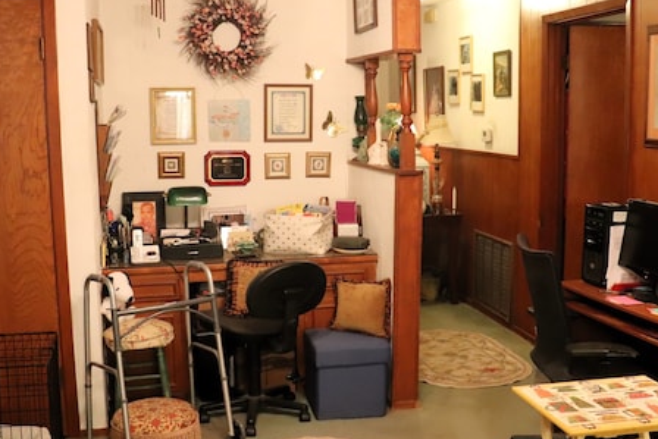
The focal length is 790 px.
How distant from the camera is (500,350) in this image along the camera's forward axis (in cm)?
523

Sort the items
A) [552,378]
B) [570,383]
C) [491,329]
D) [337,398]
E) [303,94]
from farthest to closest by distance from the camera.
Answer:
1. [491,329]
2. [303,94]
3. [337,398]
4. [552,378]
5. [570,383]

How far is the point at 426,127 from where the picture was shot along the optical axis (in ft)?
22.2

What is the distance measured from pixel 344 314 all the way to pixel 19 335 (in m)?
1.63

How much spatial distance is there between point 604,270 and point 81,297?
249 cm

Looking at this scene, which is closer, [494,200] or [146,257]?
[146,257]

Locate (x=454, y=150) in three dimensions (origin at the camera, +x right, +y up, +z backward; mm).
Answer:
(1052, 579, -6600)

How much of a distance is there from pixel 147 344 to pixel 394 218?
1.40 m

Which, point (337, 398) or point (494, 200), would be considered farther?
point (494, 200)

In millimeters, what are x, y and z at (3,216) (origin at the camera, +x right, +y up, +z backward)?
(-1540, 14, -3737)

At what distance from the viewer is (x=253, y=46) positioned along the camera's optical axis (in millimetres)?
4669

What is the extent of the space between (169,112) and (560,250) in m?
2.75

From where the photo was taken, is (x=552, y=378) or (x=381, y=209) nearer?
(x=552, y=378)

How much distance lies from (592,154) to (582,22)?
87 centimetres

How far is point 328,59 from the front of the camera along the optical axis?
4.82 meters

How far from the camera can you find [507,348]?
5.26 metres

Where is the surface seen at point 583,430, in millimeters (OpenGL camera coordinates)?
(762, -632, -2374)

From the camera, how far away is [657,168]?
13.3ft

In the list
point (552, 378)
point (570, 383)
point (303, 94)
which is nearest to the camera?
point (570, 383)

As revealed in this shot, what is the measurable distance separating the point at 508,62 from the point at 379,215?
6.30 feet

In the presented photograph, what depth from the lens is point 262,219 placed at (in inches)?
190

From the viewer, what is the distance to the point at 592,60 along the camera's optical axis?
5.15 m

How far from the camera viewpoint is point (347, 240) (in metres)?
4.46
